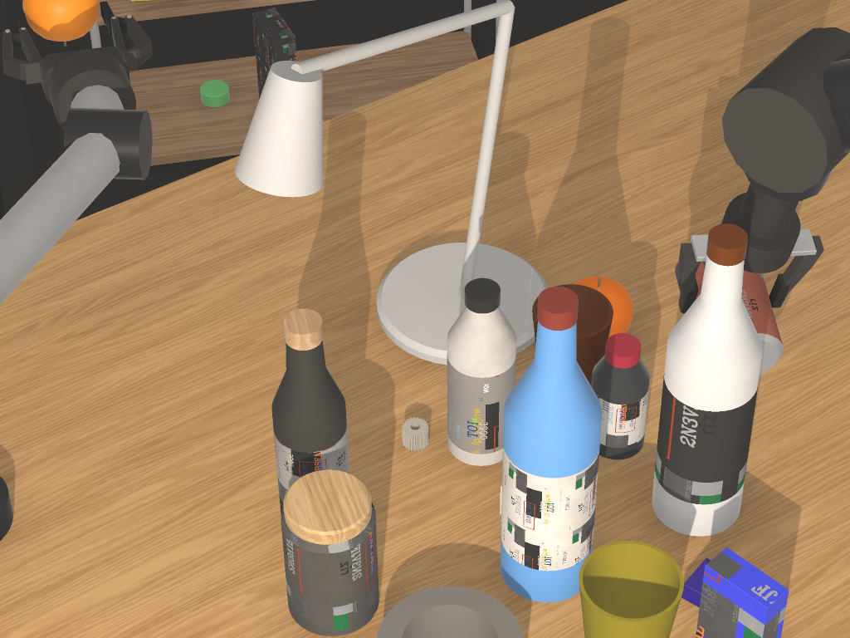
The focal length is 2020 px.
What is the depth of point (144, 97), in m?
3.45
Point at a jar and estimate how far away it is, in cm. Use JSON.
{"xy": [330, 552], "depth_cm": 156.3}
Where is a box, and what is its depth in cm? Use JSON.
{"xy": [740, 601], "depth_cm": 156.3}
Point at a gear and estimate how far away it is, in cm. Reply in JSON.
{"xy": [415, 434], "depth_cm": 178.0}
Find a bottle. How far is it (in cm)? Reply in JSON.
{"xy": [708, 398], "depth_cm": 160.3}
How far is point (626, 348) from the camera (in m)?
1.72
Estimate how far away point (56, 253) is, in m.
1.99
